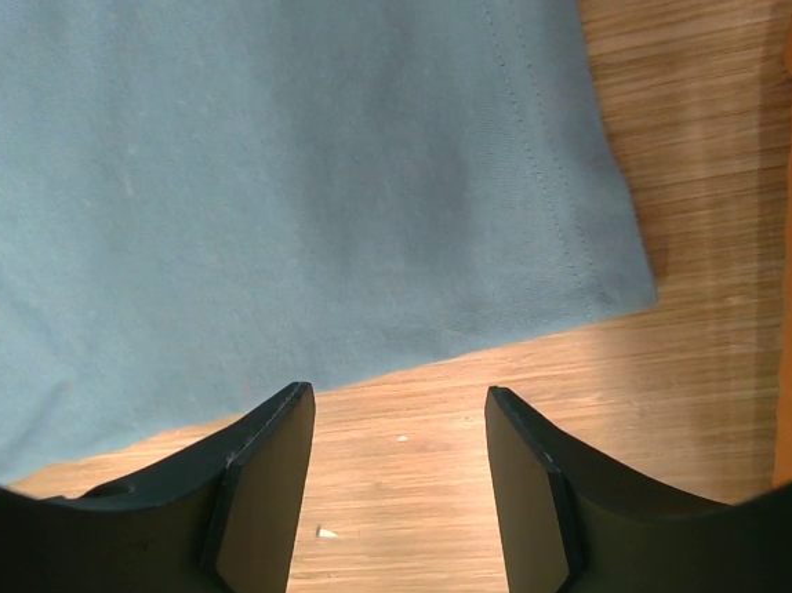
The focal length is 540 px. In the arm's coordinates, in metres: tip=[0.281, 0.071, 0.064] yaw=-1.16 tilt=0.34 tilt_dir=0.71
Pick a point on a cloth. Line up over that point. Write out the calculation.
Cloth: at (231, 199)
Spot straight below the gripper: (414, 302)
Error right in the picture ≈ -0.061 m
Error up in the picture ≈ 0.037 m
Picture right, in the arm's axes = (cos(yaw), sin(yaw)) = (cos(-1.16), sin(-1.16)) = (0.399, -0.917)
Picture up, in the arm's axes = (-sin(yaw), cos(yaw)) = (0.917, 0.399)
Move = error right · picture right + error up · picture up = -0.061 · (0.399, -0.917) + 0.037 · (0.917, 0.399) = (0.010, 0.071) m
New position = tip + move = (0.281, 0.071) + (0.010, 0.071) = (0.291, 0.142) m
Distance to move = √(0.010² + 0.071²) = 0.072 m
Lined up before moving (within 0.02 m)? 0.072 ≥ 0.02, so no
